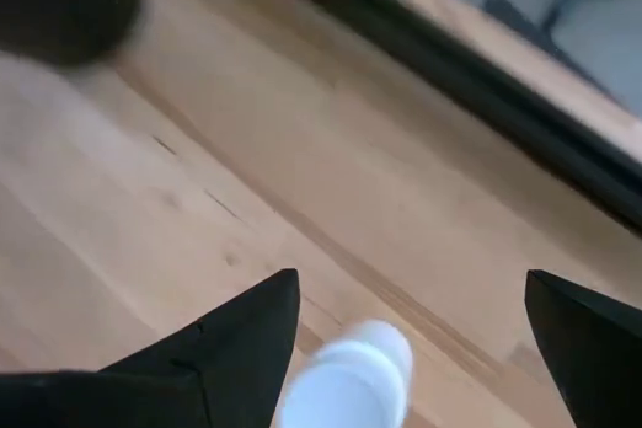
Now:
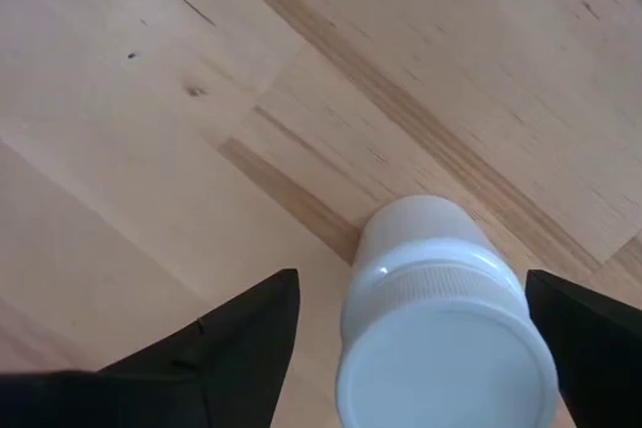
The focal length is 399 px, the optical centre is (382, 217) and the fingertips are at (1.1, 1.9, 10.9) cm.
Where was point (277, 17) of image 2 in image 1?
[279, 215]
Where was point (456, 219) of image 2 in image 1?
[382, 334]
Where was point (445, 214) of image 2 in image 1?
[375, 331]
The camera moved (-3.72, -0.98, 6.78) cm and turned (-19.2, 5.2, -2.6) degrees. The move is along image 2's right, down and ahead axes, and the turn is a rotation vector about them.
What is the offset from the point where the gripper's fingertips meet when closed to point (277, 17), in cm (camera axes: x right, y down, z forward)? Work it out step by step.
Same point in image 1: (279, 215)
Lens distortion: small
Corrected for the turn = (279, 215) rotated by (19.2, -5.2, 2.6) degrees = (234, 67)
Shift in y = 67 - 17 = 50 px
Pixels from centre = 67 - 217 = -150 px
Depth = (focal length · move down - pixels from centre · move ahead) / shift = (399 · (-0.98) - (-150) · 6.78) / 50 = (-391.02 - (-1017)) / 50 = 625.98 / 50 = 12.5 cm
Right of the camera = (x - centre x) · depth / focal length = (277 - 382) · 12.5 / 399 = -3.3 cm
Down from the camera = (y - centre y) · depth / focal length = (17 - 217) · 12.5 / 399 = -6.3 cm
Offset = (right, down, depth) - fingertips = (-3.3, -6.3, 12.5) - (1.1, 1.9, 10.9) = (-4.4, -8.2, 1.6) cm
Between the fingers? no
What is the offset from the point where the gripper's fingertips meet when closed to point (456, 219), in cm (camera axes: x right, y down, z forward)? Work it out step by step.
Same point in image 1: (382, 334)
Lens distortion: small
Corrected for the turn = (382, 334) rotated by (19.2, -5.2, 2.6) degrees = (344, 196)
Shift in x = 344 - 456 = -112 px
Pixels from centre = 344 - 382 = -38 px
Depth = (focal length · move right - pixels from centre · move ahead) / shift = (399 · (-3.72) - (-38) · 6.78) / (-112) = (-1484.28 - (-257.64)) / (-112) = -1226.64 / (-112) = 11.0 cm
Right of the camera = (x - centre x) · depth / focal length = (456 - 382) · 11.0 / 399 = 2.0 cm
Down from the camera = (y - centre y) · depth / focal length = (219 - 217) · 11.0 / 399 = 0.1 cm
Offset = (right, down, depth) - fingertips = (2.0, 0.1, 11.0) - (1.1, 1.9, 10.9) = (0.9, -1.8, 0.1) cm
Between the fingers? maybe
